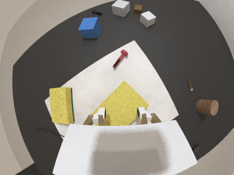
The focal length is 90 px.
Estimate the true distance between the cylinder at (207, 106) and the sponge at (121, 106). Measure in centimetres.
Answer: 21.8 cm
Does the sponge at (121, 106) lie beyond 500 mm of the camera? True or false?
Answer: False
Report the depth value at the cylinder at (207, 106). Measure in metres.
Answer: 0.150 m
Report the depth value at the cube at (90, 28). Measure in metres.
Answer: 0.200 m
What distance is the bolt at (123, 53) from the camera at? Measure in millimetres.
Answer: 218 mm
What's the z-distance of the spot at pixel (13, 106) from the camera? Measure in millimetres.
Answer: 1191 mm
